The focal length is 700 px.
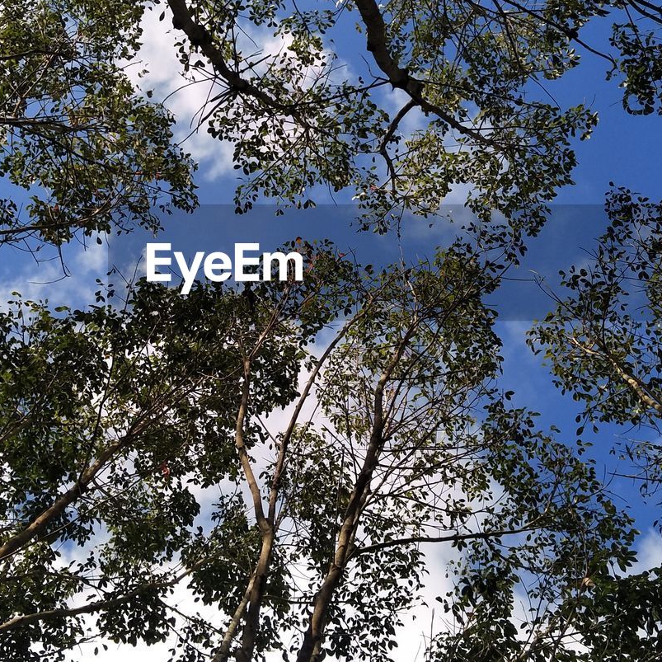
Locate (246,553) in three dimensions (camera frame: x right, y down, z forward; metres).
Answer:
(-1.11, 2.85, 9.26)

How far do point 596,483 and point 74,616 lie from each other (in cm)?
652

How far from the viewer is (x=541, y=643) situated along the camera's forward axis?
8304 mm

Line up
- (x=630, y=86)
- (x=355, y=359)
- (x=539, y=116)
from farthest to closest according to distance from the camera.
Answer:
(x=355, y=359) → (x=539, y=116) → (x=630, y=86)

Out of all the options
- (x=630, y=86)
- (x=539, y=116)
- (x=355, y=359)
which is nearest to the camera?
(x=630, y=86)

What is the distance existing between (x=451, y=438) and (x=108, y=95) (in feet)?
20.1

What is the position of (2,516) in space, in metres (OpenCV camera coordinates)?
(-4.22, 2.37, 8.85)

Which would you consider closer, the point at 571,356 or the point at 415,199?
the point at 415,199

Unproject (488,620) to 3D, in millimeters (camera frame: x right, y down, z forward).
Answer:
(1832, 3394, 8857)

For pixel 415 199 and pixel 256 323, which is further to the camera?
pixel 256 323

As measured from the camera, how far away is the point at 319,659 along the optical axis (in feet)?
26.4

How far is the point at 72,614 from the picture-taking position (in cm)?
755

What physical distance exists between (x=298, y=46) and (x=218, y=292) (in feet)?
13.2

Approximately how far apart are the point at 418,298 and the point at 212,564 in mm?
4374

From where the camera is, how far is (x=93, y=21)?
7.38 m

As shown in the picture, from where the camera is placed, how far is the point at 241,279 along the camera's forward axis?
982 centimetres

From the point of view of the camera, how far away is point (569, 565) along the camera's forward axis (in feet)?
29.4

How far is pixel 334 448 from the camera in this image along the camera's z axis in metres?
10.5

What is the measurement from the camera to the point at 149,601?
858 centimetres

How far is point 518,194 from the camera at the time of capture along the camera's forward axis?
7.74m

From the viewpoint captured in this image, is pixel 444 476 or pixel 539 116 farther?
pixel 444 476

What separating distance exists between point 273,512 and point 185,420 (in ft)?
6.80

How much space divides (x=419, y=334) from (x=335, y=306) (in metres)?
1.25
